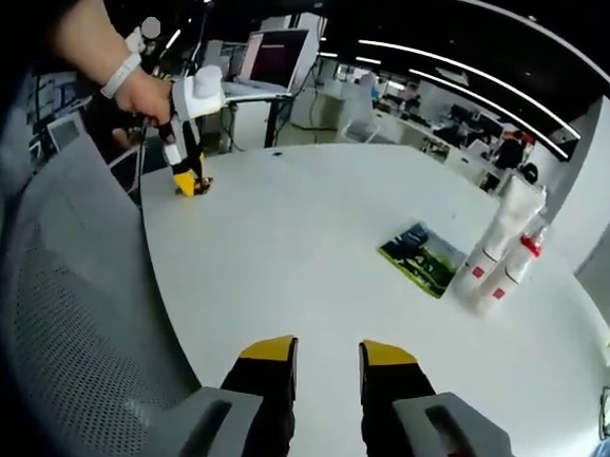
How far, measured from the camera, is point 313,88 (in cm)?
305.3

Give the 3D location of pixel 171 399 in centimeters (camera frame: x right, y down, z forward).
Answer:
(-11.5, 13.6, 11.7)

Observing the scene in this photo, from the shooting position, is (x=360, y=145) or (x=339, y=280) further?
(x=360, y=145)

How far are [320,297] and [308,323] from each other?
0.04 meters

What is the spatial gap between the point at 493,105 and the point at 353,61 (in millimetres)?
3531

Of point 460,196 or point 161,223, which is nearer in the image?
point 161,223

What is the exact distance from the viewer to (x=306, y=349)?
0.592ft

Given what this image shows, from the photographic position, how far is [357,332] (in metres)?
0.20

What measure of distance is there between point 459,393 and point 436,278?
16.8cm

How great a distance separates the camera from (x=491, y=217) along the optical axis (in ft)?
1.76

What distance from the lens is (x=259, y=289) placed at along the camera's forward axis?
22.5 centimetres

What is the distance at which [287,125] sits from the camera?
3531 mm

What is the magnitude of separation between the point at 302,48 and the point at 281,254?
63.0 cm

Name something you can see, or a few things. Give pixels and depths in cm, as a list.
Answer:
- smooth white table [313,237]: 30.4 cm

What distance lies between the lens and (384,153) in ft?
2.42

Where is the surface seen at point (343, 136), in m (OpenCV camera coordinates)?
(0.347, -0.869, 1.956)

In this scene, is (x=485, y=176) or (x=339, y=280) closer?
(x=339, y=280)

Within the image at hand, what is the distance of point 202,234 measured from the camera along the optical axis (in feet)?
0.89
